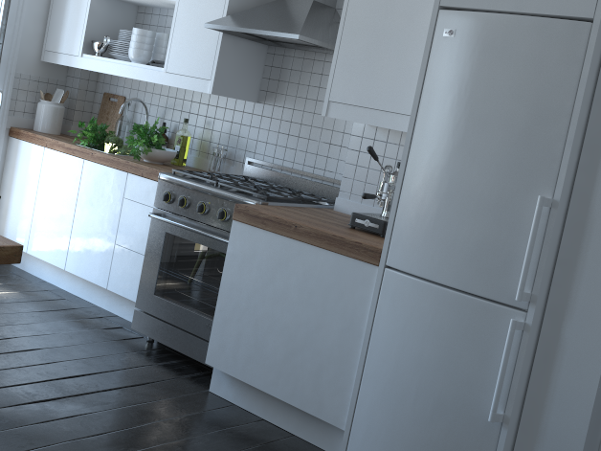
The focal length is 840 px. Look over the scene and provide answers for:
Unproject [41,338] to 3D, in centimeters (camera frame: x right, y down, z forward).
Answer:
(-127, 55, 413)

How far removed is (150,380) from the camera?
3.87 metres

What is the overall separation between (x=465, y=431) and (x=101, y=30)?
136 inches

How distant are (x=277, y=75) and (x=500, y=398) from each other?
237 centimetres

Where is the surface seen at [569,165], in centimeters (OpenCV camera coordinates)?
(90, -20, 284)

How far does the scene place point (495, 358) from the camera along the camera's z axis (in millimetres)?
2965

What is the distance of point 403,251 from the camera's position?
319 cm

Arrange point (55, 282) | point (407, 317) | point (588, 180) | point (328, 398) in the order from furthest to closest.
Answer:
point (55, 282)
point (328, 398)
point (407, 317)
point (588, 180)

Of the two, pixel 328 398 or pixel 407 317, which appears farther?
pixel 328 398

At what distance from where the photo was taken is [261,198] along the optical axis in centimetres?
410

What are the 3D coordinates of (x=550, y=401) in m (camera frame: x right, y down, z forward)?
(0.85, 0.59, 2.93)

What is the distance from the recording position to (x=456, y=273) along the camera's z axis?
9.98 ft

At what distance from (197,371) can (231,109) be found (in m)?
1.57

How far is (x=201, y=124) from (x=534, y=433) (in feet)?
9.21

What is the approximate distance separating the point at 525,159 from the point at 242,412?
1675mm

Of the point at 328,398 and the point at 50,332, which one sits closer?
the point at 328,398

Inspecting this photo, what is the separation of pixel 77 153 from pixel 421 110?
2.49 meters

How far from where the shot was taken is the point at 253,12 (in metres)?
4.28

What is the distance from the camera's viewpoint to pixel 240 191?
4.26m

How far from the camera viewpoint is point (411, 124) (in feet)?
10.4

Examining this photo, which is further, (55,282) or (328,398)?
(55,282)

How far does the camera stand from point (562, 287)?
2.91m

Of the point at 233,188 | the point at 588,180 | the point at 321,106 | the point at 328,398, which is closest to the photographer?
the point at 588,180
